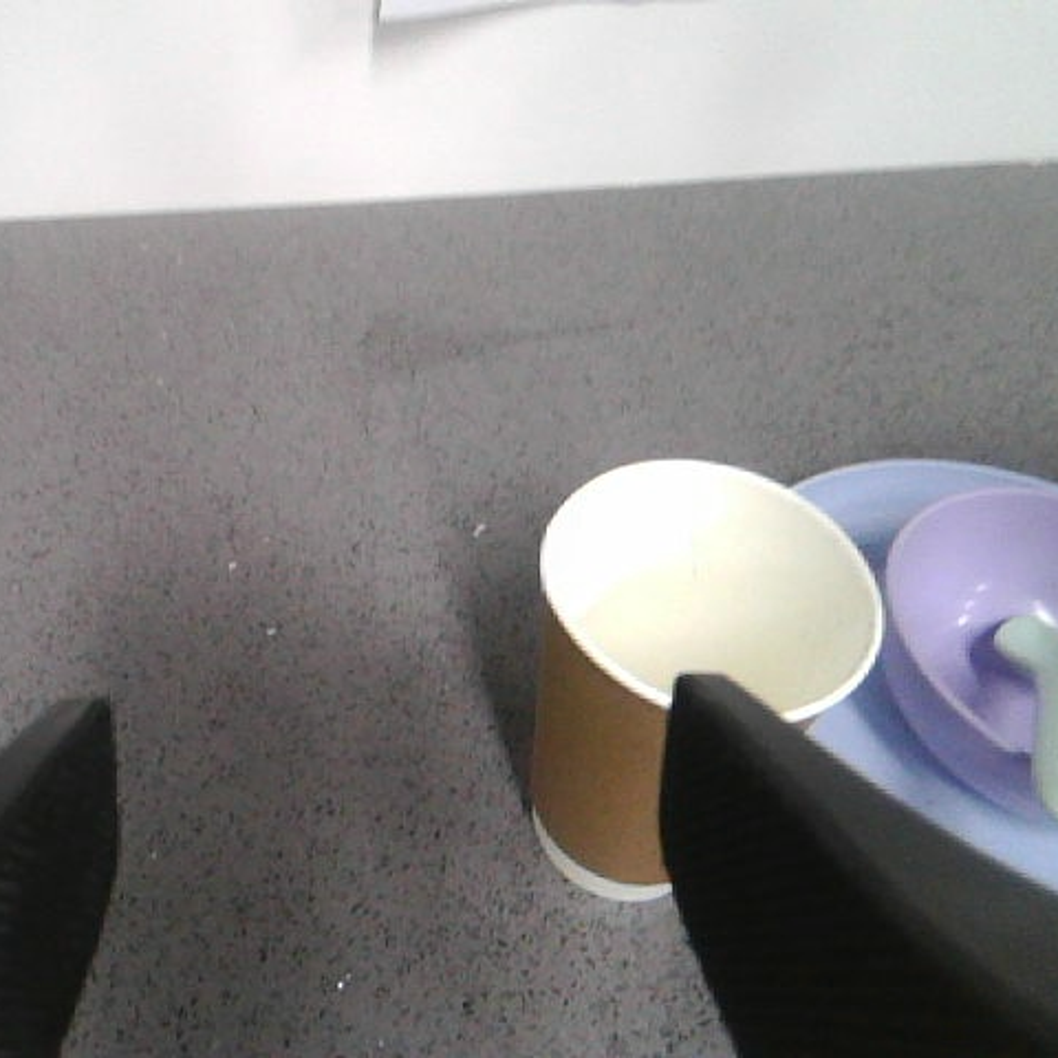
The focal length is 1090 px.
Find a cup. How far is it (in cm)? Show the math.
Pixel: (682, 563)
Edges: (532, 787), (800, 497)
Apparent size = sqrt((800 - 532)**2 + (787 - 497)**2) = 395 px
Real size ~ 12.5 cm
Depth = focal length * real size / apparent size = 1090 * 12.5 / 395 = 34.5 cm
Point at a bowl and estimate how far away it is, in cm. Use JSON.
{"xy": [990, 556], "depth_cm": 41.7}
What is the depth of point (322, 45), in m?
0.590
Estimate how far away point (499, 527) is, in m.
0.468
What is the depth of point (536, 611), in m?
0.436
